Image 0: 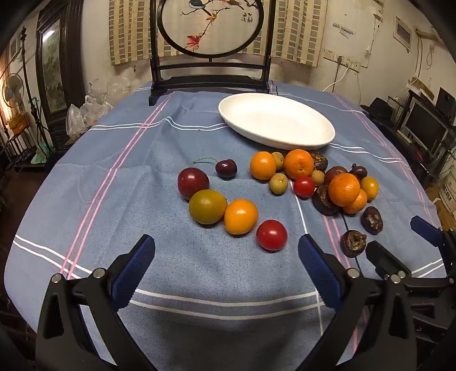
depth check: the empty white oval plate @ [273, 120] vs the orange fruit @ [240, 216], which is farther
The empty white oval plate
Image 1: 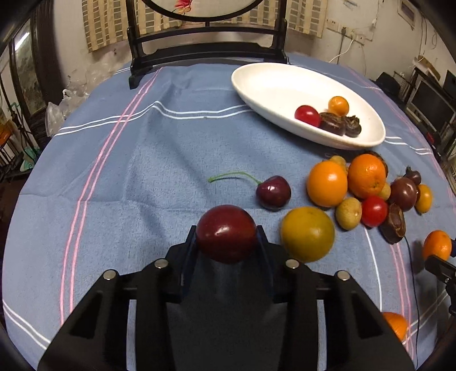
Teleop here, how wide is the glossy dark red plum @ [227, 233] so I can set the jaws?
Around 35 mm
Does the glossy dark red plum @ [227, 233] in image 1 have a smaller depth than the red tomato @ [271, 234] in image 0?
Yes
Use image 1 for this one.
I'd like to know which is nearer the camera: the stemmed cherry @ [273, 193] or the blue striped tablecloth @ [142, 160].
The stemmed cherry
